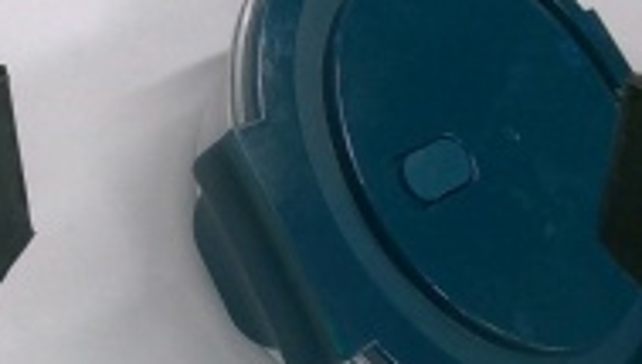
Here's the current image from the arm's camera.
What's the camera depth reading for the side clips seen at (266,239) in metres? Tell me briefly.
About 0.148 m from the camera.

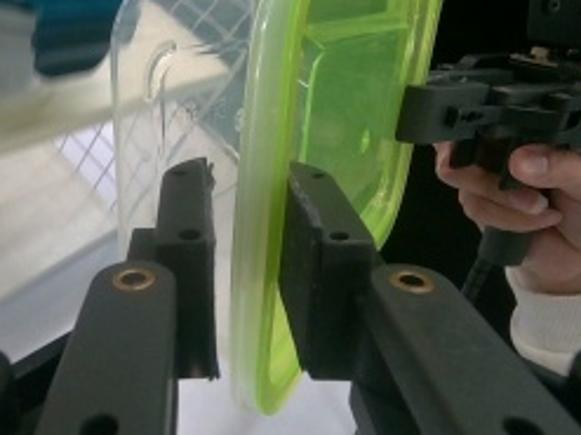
What's the camera depth reading for point (358,90) in metres? Tell me briefly.
About 0.209 m from the camera.

